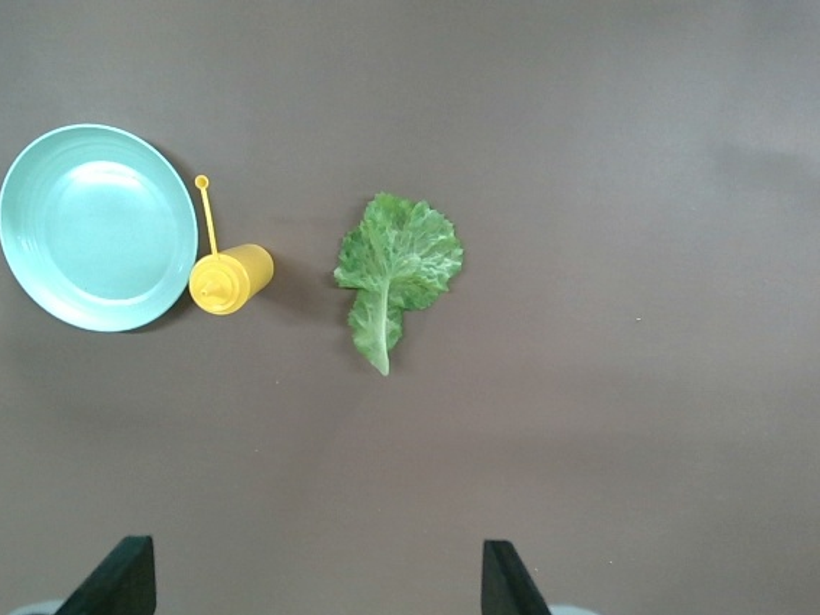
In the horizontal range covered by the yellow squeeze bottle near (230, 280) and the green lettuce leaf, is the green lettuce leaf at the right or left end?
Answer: right
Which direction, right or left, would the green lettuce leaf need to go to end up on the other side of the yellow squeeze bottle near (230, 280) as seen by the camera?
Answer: left
